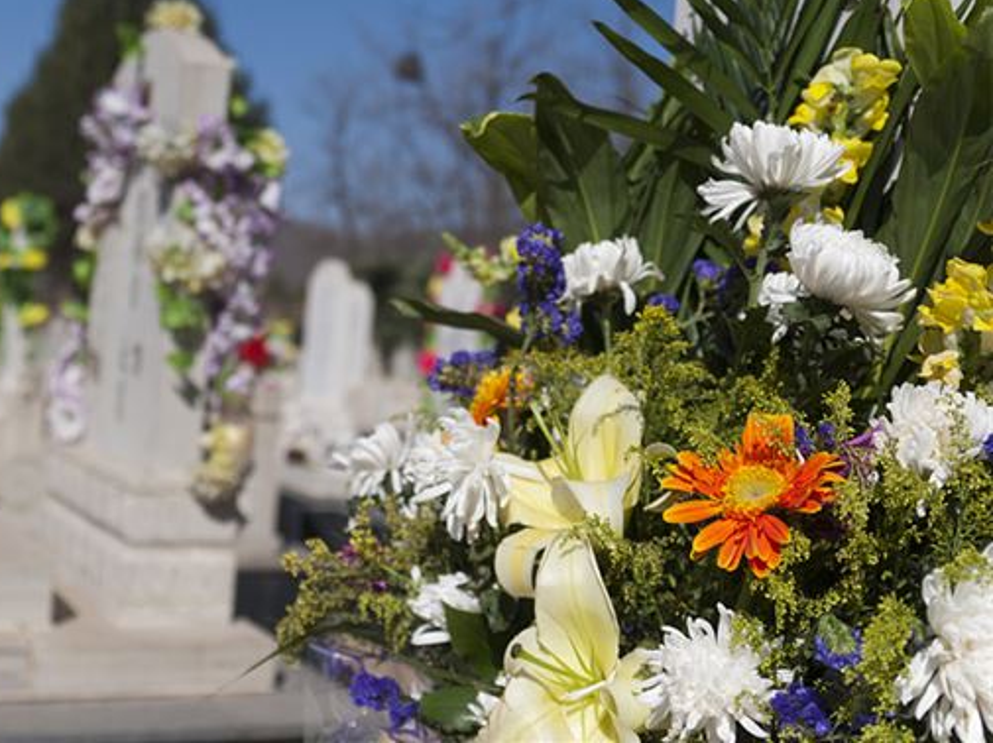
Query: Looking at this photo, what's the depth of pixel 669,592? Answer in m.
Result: 2.5
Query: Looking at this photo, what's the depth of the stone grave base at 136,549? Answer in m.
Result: 4.9
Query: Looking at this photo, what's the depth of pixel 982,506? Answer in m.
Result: 2.4
